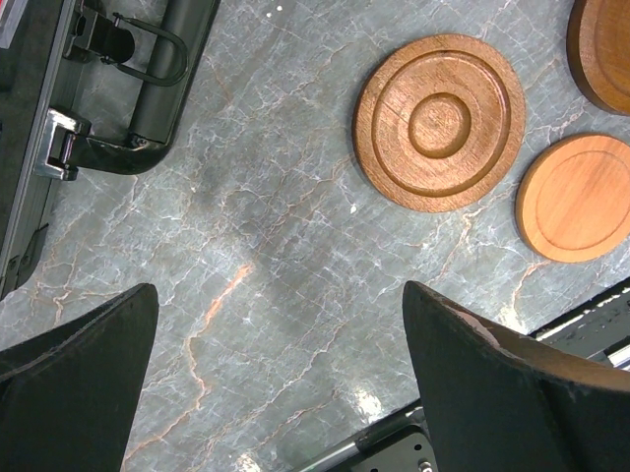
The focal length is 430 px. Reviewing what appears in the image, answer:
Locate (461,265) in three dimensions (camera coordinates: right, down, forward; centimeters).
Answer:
(10.4, 2.2, 31.4)

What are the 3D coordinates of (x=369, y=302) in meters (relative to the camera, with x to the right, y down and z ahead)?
(0.039, 0.048, 0.312)

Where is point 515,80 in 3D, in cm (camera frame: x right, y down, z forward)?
(12.3, -9.6, 27.1)

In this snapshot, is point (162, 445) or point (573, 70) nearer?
point (573, 70)

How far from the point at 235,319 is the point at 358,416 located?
129 millimetres

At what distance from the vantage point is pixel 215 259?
0.29m

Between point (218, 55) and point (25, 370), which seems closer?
point (25, 370)

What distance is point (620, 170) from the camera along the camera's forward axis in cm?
30.2

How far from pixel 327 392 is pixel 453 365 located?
24.0 cm

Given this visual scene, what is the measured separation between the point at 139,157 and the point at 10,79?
73 mm

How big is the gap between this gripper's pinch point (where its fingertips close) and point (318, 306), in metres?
0.16

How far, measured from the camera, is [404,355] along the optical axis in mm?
328

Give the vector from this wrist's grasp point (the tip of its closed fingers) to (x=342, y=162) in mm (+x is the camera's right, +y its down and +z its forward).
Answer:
(30, -67, 133)

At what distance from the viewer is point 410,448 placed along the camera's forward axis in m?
0.34

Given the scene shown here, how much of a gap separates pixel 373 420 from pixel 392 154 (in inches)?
8.24

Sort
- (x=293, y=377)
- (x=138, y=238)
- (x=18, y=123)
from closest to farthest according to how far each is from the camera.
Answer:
(x=18, y=123) → (x=138, y=238) → (x=293, y=377)

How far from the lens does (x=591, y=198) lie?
306mm

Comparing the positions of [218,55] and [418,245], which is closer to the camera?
[218,55]

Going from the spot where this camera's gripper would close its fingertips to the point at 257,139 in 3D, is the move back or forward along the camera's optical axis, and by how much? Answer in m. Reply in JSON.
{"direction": "forward", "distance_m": 0.121}

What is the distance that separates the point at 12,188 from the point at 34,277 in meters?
0.09

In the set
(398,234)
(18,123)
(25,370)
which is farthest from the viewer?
(398,234)

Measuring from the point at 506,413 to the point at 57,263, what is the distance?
28.4cm

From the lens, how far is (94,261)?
276 millimetres

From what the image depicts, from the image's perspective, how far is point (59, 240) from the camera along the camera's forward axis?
0.885ft

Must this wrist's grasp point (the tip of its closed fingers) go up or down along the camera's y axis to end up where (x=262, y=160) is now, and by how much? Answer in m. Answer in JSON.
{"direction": "up", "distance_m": 0.068}

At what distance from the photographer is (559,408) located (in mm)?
68

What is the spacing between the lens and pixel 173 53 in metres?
0.23
